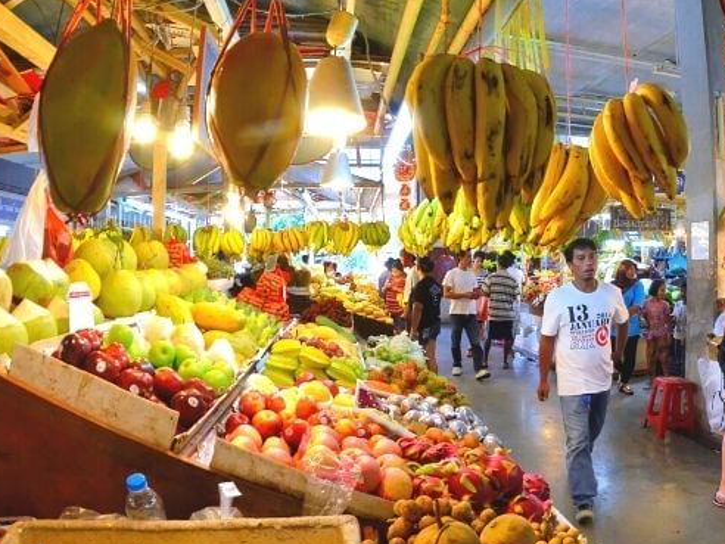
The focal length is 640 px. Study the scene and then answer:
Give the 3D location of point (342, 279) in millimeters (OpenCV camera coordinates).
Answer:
(-386, 181, 14052)

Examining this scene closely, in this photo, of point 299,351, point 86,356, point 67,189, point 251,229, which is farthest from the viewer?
point 251,229

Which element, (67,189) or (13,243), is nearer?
(67,189)

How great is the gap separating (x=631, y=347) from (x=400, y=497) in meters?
7.78

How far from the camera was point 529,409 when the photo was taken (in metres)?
7.44

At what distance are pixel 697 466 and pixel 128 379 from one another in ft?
16.0

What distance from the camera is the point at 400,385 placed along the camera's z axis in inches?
176

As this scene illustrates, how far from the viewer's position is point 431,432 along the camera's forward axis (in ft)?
9.47

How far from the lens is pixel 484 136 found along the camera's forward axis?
54.3 inches

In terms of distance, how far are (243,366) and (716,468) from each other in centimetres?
418

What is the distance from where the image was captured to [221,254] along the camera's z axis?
1080 cm

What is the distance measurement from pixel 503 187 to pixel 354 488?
1153 mm

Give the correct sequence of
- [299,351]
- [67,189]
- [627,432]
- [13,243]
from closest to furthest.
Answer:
1. [67,189]
2. [13,243]
3. [299,351]
4. [627,432]

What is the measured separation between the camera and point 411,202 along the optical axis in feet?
34.4

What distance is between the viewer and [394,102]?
912 centimetres

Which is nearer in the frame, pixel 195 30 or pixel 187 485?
pixel 187 485

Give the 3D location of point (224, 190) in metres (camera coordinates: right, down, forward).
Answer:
(-2.25, -1.33, 11.34)

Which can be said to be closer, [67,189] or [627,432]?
[67,189]

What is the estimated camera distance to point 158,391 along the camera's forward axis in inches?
94.9

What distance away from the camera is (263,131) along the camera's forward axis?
50.6 inches

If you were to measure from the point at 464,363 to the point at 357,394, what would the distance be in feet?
25.3

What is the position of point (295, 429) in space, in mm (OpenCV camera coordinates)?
(-264, 641, 2617)

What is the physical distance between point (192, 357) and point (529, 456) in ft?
12.4
